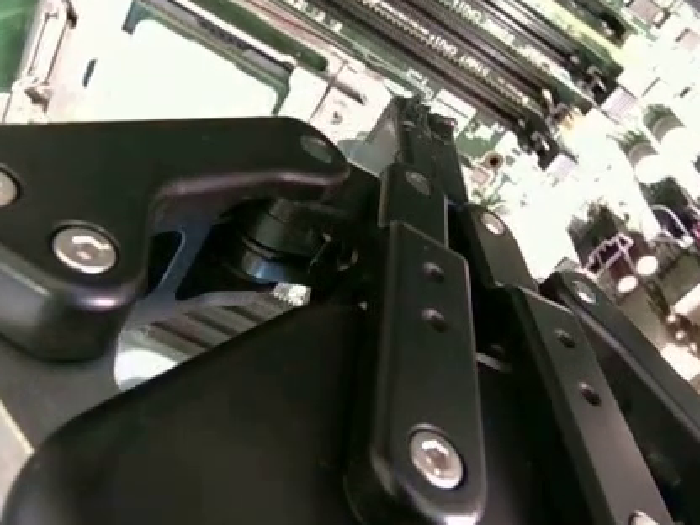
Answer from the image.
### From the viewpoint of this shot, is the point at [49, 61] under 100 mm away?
no

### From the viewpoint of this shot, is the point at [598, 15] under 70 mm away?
no

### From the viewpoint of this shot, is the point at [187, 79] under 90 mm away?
no

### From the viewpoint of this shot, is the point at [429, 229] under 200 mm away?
yes

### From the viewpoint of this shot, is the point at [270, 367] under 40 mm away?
no

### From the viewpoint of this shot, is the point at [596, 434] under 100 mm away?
yes

